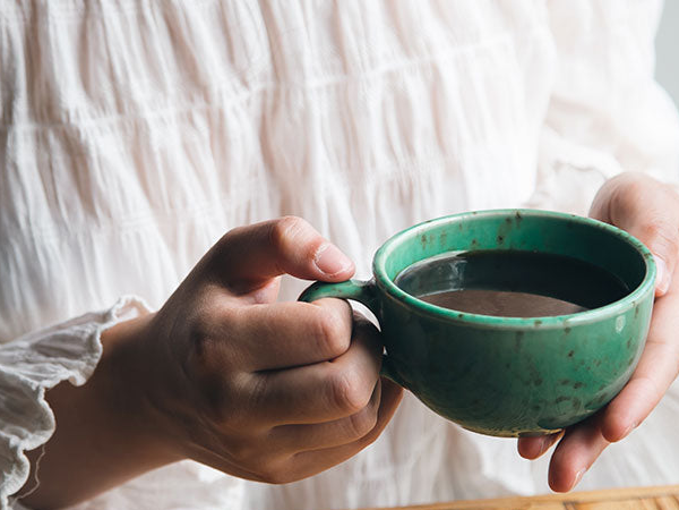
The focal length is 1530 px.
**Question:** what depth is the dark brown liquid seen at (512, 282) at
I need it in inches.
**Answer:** 24 in.

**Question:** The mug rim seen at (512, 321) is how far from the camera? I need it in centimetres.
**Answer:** 53 cm.

